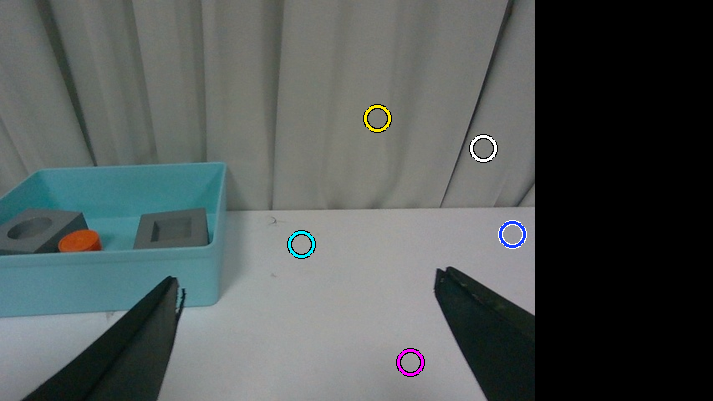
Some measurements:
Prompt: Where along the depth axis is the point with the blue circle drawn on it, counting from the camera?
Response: 55.8 cm

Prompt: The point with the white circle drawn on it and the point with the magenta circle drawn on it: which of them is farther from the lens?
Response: The point with the white circle drawn on it

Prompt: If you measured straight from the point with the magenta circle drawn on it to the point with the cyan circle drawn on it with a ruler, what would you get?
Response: 22.8 cm

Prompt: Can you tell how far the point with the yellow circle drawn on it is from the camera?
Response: 53.4 cm

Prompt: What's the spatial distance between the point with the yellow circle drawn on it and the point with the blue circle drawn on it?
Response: 30.4 cm

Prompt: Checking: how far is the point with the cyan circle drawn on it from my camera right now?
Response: 53.4 cm

